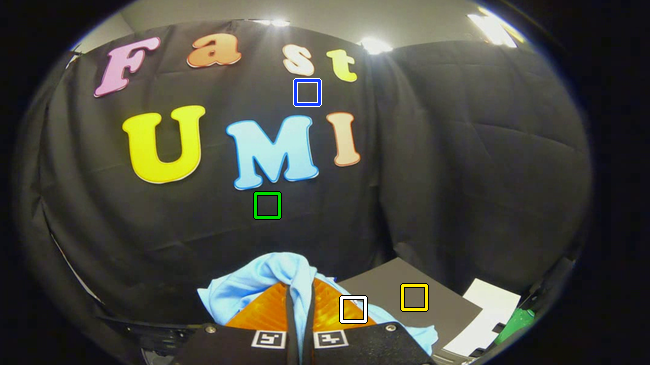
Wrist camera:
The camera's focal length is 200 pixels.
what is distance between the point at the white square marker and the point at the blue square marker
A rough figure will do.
92 centimetres
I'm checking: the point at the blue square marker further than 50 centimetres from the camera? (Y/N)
Y
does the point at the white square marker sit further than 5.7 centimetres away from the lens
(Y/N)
Y
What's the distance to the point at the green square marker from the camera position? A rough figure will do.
77 centimetres
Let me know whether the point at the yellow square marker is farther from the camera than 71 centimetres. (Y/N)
N
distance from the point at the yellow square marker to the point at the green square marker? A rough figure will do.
64 centimetres
